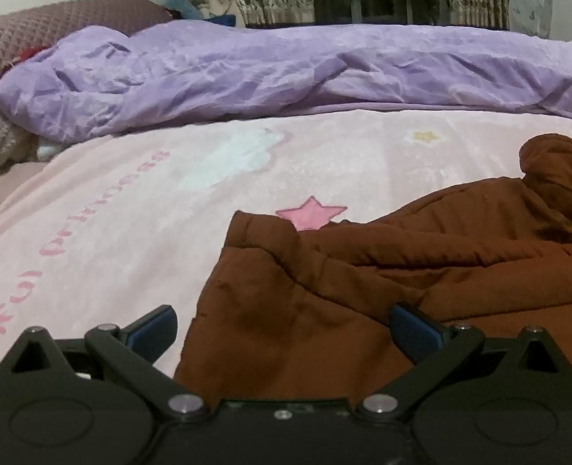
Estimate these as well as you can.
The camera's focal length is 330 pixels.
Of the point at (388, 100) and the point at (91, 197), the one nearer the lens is the point at (91, 197).
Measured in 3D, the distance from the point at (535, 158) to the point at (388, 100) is 27.3 centimeters.
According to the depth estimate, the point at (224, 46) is 64.4 centimeters from the camera.
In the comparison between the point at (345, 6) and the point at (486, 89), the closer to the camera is the point at (486, 89).
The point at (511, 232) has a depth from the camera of 17.0 centimeters.
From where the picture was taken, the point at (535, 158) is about 19.0 centimeters away.
